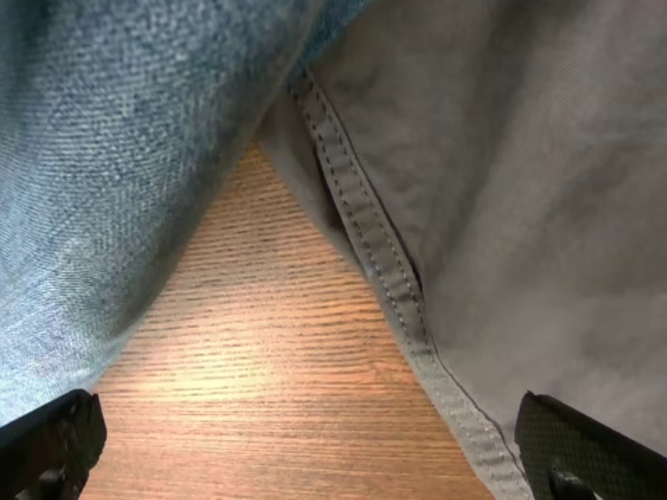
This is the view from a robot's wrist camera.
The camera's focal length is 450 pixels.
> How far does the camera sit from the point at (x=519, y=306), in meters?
About 0.123 m
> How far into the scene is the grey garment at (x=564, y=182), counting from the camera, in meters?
About 0.106 m
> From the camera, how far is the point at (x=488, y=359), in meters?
About 0.132 m
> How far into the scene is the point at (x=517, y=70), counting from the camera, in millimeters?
About 99 mm
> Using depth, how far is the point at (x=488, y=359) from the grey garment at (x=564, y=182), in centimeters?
About 5.5 cm
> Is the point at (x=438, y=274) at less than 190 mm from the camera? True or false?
True
